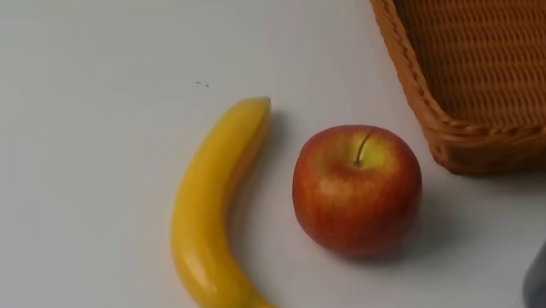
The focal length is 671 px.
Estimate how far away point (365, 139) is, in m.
0.407
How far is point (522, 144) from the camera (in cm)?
42.1
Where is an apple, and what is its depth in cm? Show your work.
Pixel: (356, 189)
Edges: (356, 125), (356, 258)
Size in pixels = 258 - 125 = 133 px
Physical size ~ 8.3 cm
Distance from the camera = focal length * physical size / size in pixels = 671 * 8.3 / 133 = 41.9 cm
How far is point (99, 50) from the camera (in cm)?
56.7
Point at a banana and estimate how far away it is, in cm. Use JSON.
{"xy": [215, 227], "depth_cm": 42.4}
